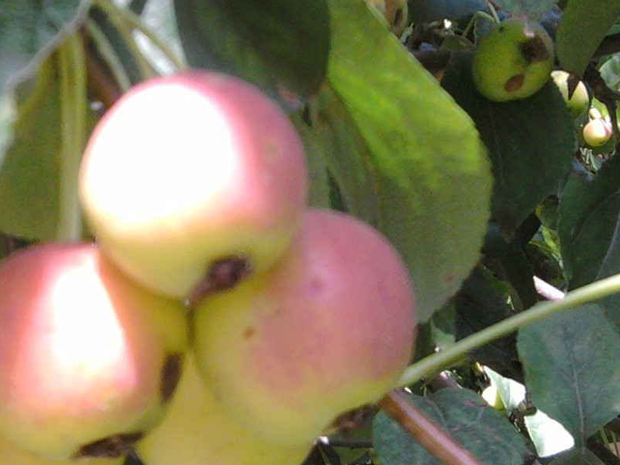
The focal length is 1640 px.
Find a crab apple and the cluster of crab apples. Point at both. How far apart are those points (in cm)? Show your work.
Crab apple: pixel (309, 331), depth ≈ 16.7 cm
Cluster of crab apples: pixel (175, 316), depth ≈ 17.5 cm
Offset in the image plane ≈ 1.3 cm
Depth offset = 17.5 - 16.7 = 0.8 cm
Straight-line distance = √(offset in the image plane² + depth offset²) = √(1.3² + 0.8²) = 1.5 cm
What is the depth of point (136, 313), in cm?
16.9
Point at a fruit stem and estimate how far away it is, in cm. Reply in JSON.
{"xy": [540, 315], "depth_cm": 19.9}
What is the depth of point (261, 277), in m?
0.170
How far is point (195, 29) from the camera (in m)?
0.203
